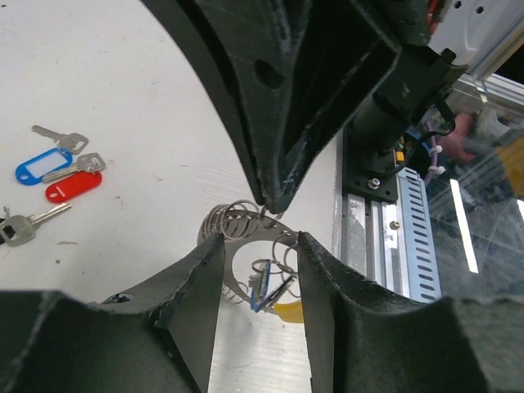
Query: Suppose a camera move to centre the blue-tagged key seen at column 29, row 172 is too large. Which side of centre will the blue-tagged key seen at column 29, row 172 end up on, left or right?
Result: right
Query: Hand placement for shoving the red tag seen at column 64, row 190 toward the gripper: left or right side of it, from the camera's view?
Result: left
